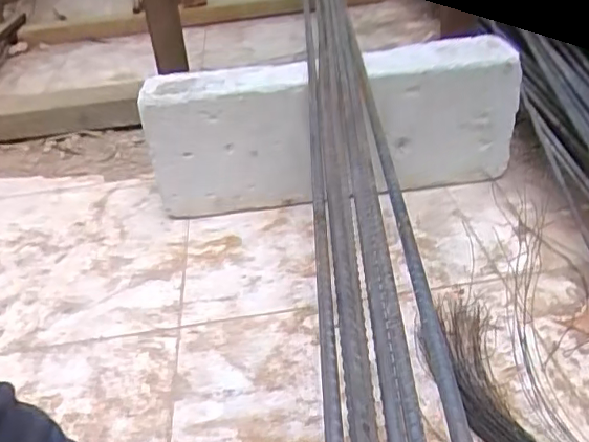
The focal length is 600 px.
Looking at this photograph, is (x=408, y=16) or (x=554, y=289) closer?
(x=554, y=289)

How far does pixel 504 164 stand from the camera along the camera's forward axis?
0.920 m

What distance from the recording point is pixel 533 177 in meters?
0.927

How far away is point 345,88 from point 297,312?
0.284 meters

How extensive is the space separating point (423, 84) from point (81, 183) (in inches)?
25.65

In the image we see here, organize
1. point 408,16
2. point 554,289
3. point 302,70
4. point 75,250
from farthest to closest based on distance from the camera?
point 408,16 → point 75,250 → point 302,70 → point 554,289

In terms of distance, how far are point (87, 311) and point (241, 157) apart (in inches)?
11.88

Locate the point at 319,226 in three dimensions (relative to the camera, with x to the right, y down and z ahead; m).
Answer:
(0.021, 0.005, 0.505)

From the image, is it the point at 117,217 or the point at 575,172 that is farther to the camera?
the point at 117,217

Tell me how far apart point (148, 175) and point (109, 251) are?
243 millimetres

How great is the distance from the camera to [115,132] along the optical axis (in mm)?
1302

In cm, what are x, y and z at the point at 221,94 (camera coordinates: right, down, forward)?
(-10.0, -17.4, 82.3)

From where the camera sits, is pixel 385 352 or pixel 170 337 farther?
pixel 170 337

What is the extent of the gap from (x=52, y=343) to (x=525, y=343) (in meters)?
0.553

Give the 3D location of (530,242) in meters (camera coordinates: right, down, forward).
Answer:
(0.314, 0.029, 0.795)

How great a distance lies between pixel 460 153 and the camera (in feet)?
2.923

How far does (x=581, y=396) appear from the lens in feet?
1.907

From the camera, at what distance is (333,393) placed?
35.6 cm

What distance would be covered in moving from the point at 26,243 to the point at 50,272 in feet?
0.369

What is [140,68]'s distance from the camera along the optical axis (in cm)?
188.0

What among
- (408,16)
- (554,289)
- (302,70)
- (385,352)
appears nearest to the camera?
(385,352)

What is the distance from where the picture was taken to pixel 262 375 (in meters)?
0.651

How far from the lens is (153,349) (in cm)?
70.5
